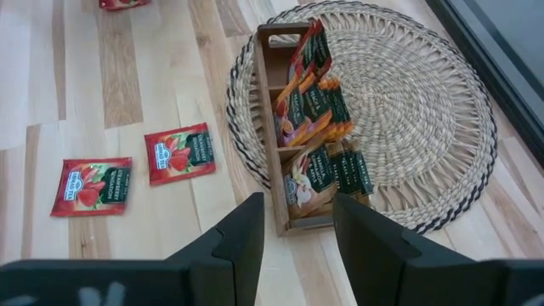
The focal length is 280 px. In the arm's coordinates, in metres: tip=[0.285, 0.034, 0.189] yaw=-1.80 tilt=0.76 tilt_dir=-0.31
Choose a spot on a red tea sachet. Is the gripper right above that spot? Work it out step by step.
Red tea sachet: pixel (93, 186)
Spot straight below the gripper: (267, 245)
Error right in the picture ≈ -0.194 m
Error up in the picture ≈ 0.061 m
Picture right, in the arm's axes = (cos(yaw), sin(yaw)) = (cos(-1.80), sin(-1.80)) = (-0.227, -0.974)
Picture up, in the arm's axes = (-sin(yaw), cos(yaw)) = (0.974, -0.227)
Move = error right × picture right + error up × picture up = -0.194 × (-0.227, -0.974) + 0.061 × (0.974, -0.227) = (0.103, 0.175) m
Target = tip + move = (0.285, 0.034) + (0.103, 0.175) = (0.388, 0.209) m
Length of the move = √(0.103² + 0.175²) = 0.203 m
Lined up (within 0.02 m)? 0.203 ≥ 0.02, so no
